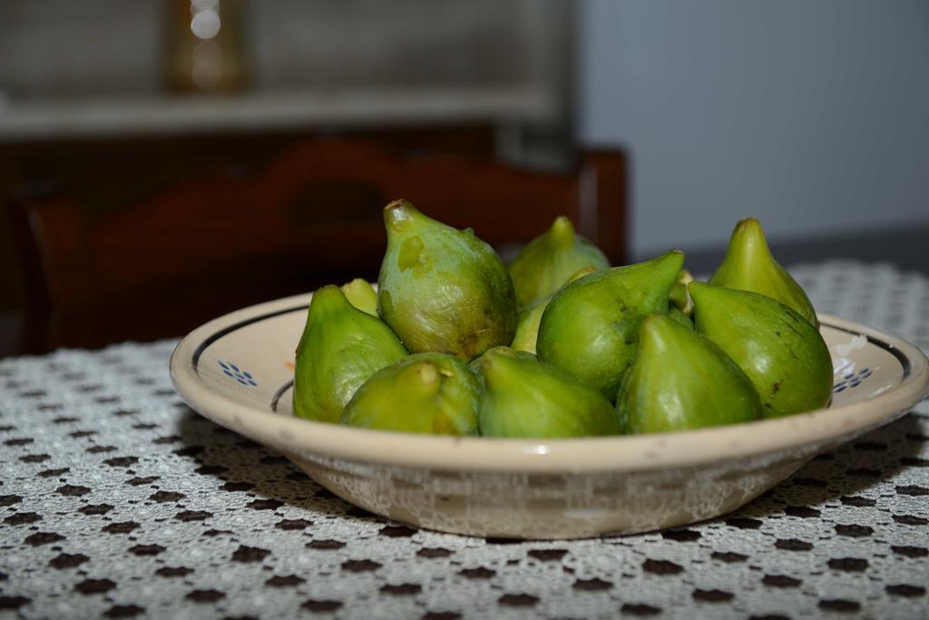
How far does the camera sit from the wooden chair? In cm, please. A rough figure will do. 109
For this image, determine the depth of point [112, 409]. In cm, please. A rough figure will do. 76
Which lies at the greater depth: point [658, 486] or point [165, 407]? point [165, 407]
Does the green fig located at [442, 287] fall at a range of less than 30 cm from the camera? nope
